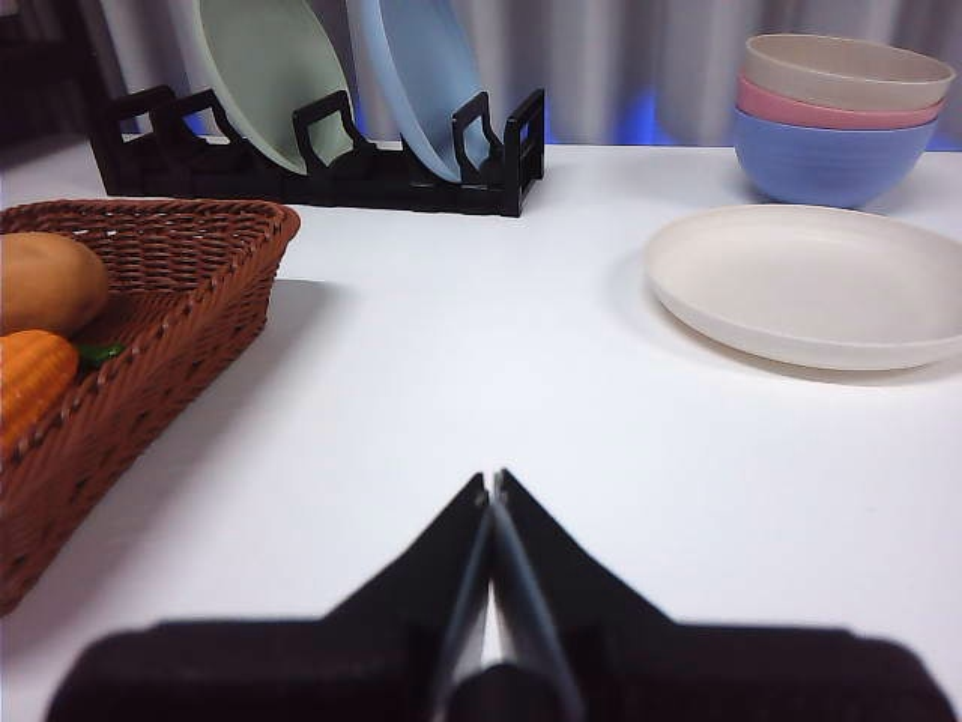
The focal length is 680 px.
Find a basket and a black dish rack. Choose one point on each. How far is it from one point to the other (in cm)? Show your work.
Basket: pixel (191, 263), depth ~ 41.4 cm
Black dish rack: pixel (169, 161), depth ~ 61.5 cm
Difference in the image plane ~ 16.2 cm
Depth difference = 61.5 - 41.4 = 20.1 cm
Distance = sqrt(difference in the image plane**2 + depth difference**2) = sqrt(16.2**2 + 20.1**2) = 25.8 cm
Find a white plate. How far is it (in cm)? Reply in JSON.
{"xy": [816, 286], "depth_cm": 42.6}
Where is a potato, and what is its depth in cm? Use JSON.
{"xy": [51, 279], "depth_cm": 33.9}
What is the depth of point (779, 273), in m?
0.44
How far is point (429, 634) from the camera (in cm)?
7.0
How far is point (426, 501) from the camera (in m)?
0.28
